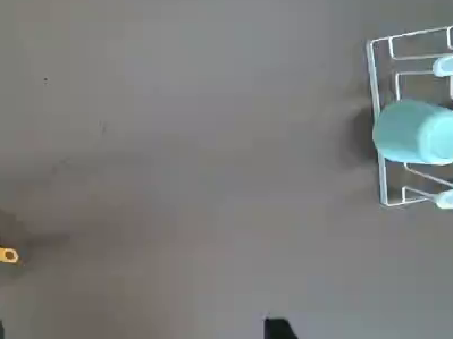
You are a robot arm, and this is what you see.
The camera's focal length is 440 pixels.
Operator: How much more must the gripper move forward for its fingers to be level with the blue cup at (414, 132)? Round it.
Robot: Approx. 0.32 m
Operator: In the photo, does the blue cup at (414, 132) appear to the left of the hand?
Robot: No
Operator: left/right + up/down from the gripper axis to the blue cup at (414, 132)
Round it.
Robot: Right 0.28 m, up 0.06 m
